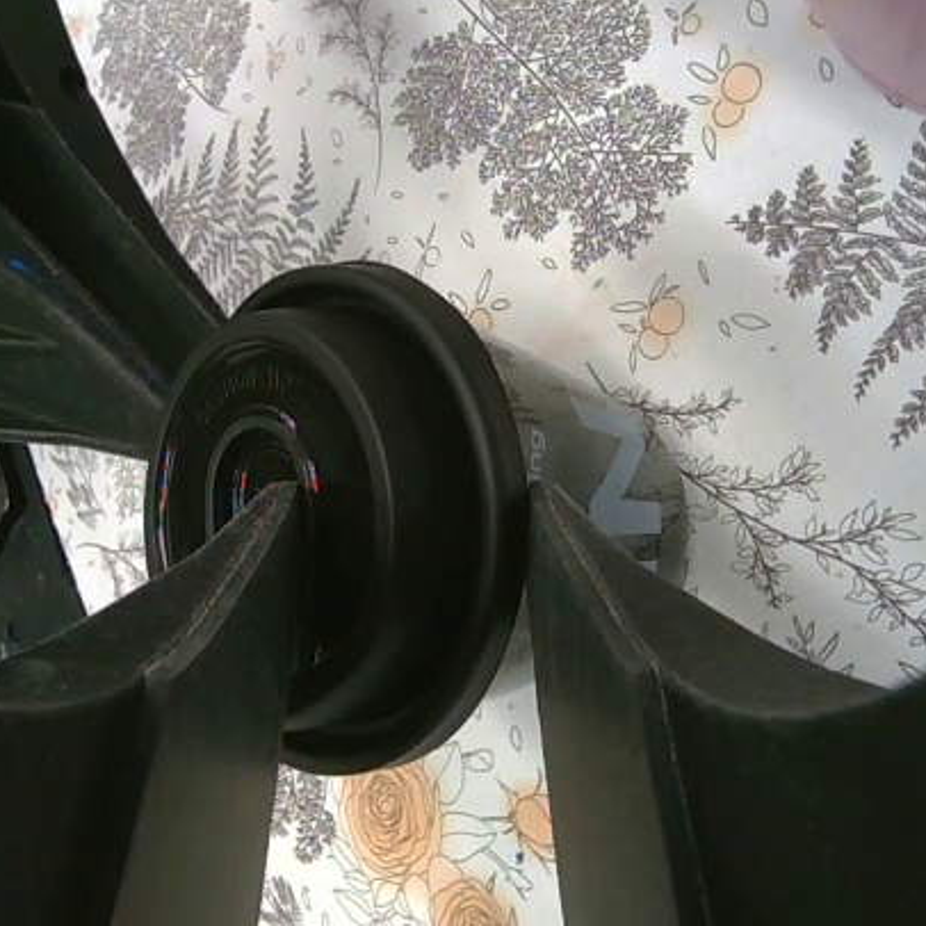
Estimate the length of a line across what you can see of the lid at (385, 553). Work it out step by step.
Real span ≈ 7.8 cm
Endpoints: (221, 327), (485, 690)
Apparent span = sqrt((485 - 221)^2 + (690 - 327)^2) = 449 px
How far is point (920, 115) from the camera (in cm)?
19.2
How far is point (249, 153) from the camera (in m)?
0.364
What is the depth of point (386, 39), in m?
0.316
